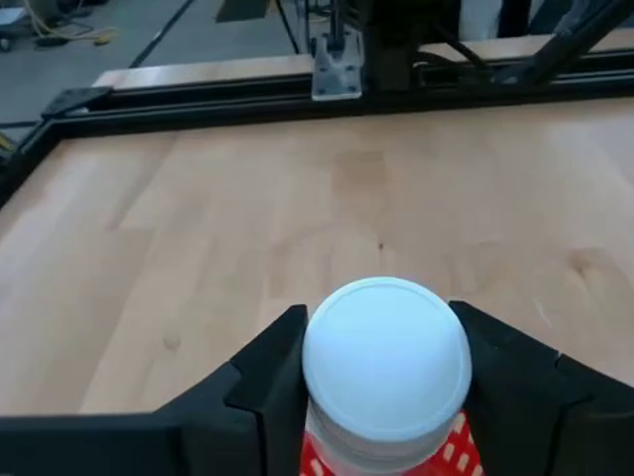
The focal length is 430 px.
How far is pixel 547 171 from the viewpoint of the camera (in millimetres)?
339

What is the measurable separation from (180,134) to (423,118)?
24.7 cm

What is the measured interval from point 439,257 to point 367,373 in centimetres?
21.7

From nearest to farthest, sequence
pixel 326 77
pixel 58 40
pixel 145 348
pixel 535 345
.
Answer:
pixel 535 345 → pixel 145 348 → pixel 326 77 → pixel 58 40

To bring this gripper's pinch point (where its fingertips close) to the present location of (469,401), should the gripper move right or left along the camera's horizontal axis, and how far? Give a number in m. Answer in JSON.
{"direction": "right", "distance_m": 0.017}

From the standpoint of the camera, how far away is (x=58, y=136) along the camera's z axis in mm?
459

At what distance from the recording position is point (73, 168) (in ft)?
1.38

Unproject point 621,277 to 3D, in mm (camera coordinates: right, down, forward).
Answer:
(191, 24, 258)

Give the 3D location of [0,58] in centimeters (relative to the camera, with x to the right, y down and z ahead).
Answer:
(-213.6, -121.0, 297.4)

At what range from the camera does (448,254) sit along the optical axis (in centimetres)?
28.8

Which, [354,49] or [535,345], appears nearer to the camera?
[535,345]

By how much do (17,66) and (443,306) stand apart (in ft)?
11.68

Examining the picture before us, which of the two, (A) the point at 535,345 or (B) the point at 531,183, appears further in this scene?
(B) the point at 531,183

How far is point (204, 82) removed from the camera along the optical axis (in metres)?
0.49

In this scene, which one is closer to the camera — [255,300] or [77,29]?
[255,300]

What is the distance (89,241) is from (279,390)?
1.058 ft

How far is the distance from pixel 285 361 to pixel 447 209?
27.0cm

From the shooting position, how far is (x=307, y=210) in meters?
0.34

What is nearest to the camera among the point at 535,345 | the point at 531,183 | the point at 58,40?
the point at 535,345

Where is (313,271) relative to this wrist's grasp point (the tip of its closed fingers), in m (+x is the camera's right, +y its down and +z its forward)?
(-0.017, 0.003, 0.183)

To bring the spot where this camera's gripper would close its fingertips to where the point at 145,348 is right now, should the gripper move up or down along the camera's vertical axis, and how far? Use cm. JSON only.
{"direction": "down", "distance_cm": 4.7}

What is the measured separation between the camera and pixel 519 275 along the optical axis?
0.880 ft

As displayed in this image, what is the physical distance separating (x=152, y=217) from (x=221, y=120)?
141 millimetres

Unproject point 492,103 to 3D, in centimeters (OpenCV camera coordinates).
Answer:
(17.3, -13.2, 41.4)

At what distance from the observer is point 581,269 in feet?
0.87

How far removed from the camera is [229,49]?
268.8cm

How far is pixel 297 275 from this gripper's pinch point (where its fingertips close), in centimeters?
18.4
